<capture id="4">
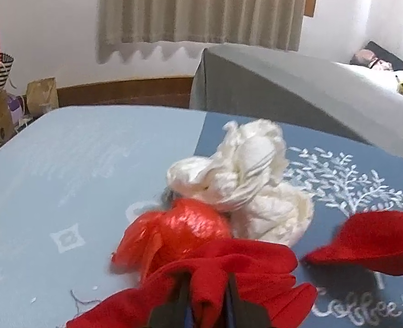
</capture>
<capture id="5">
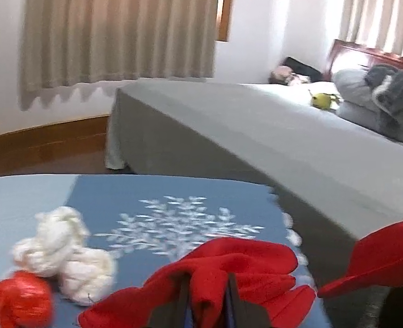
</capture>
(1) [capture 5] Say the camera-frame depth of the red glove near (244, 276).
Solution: Maybe 11.3 cm.
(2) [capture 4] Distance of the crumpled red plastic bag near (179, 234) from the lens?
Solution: It's about 15.4 cm away.
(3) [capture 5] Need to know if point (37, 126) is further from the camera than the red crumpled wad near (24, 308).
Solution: Yes.
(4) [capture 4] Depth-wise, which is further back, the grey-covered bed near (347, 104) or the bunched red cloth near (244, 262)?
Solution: Probably the grey-covered bed.
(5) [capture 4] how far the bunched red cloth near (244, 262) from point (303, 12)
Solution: It comes to 262.2 cm.
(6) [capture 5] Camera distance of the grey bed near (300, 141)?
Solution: Maybe 91.4 cm.
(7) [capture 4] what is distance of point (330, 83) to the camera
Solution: 102.9 cm.
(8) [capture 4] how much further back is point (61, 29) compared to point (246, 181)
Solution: My estimate is 147.2 cm.
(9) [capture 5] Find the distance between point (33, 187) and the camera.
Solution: I'd say 41.4 cm.
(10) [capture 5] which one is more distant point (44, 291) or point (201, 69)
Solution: Point (201, 69) is further away.
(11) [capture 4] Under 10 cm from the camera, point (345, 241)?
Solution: No.
